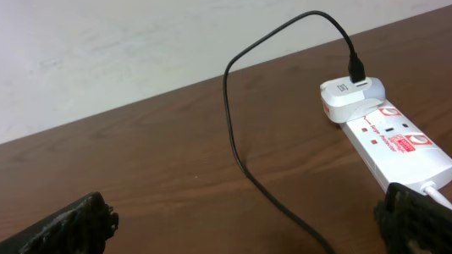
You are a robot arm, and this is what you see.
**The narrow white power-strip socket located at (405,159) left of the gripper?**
no

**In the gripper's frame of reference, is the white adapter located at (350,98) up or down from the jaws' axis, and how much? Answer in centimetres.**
down 4.5 cm

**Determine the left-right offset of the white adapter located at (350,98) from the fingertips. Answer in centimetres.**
right 12.9 cm

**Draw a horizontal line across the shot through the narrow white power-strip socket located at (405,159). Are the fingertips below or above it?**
below

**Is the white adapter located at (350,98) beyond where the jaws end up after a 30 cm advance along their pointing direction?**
no

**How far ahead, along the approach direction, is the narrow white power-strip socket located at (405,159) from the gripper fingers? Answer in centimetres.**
14.4 cm

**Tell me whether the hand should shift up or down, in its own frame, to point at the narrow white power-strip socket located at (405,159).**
down

